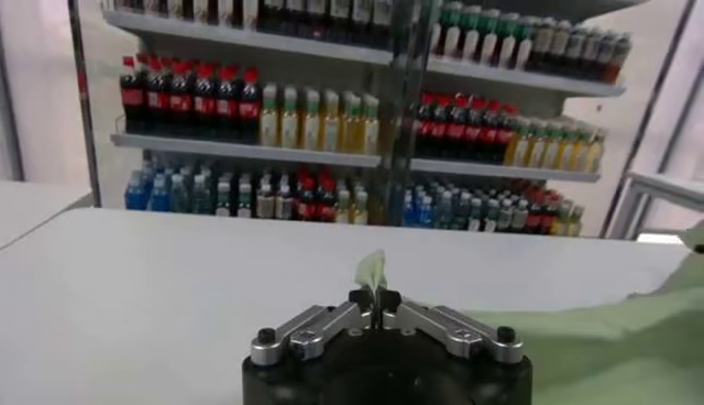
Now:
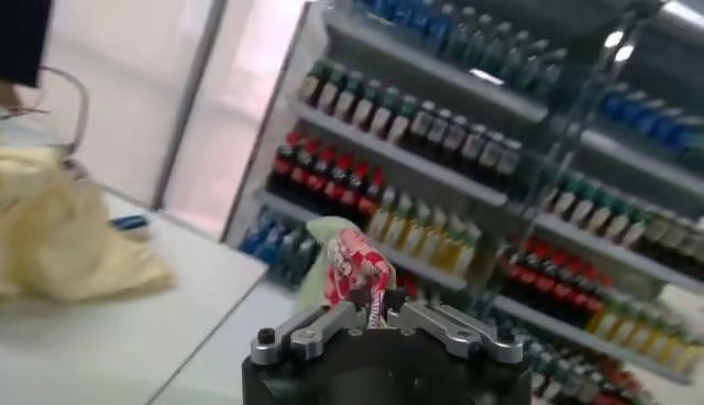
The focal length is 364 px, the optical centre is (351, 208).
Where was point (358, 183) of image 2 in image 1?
[228, 88]
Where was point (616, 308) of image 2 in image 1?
[525, 133]
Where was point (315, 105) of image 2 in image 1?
[140, 5]
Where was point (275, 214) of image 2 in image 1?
[159, 157]
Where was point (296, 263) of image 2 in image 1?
[195, 201]
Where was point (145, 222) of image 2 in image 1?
out of view
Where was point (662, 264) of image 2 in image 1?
[557, 75]
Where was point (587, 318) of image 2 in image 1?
[503, 151]
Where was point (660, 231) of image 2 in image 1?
[546, 41]
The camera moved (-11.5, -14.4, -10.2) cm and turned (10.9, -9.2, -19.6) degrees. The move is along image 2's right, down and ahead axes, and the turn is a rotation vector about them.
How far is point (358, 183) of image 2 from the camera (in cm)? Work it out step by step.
Match in image 1: (228, 88)
Lens distortion: small
Without the rotation = (228, 88) rotated by (-10.9, 9.2, 19.6) degrees = (326, 141)
Disparity in y = 141 - 183 = -42 px
Pixels from centre = 141 - 208 = -67 px
Depth = (focal length · move down - pixels from centre · move ahead) / disparity = (364 · (-14.4) - (-67) · (-10.2)) / (-42) = (-5241.6 - 683.4) / (-42) = -5925 / (-42) = 141.1 cm
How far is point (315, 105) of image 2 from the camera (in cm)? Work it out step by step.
Match in image 1: (140, 5)
Lens distortion: small
Without the rotation = (140, 5) rotated by (-10.9, 9.2, 19.6) degrees = (282, 56)
Disparity in y = 56 - 105 = -49 px
Pixels from centre = 56 - 208 = -152 px
Depth = (focal length · move down - pixels from centre · move ahead) / disparity = (364 · (-14.4) - (-152) · (-10.2)) / (-49) = (-5241.6 - 1550.4) / (-49) = -6792 / (-49) = 138.6 cm
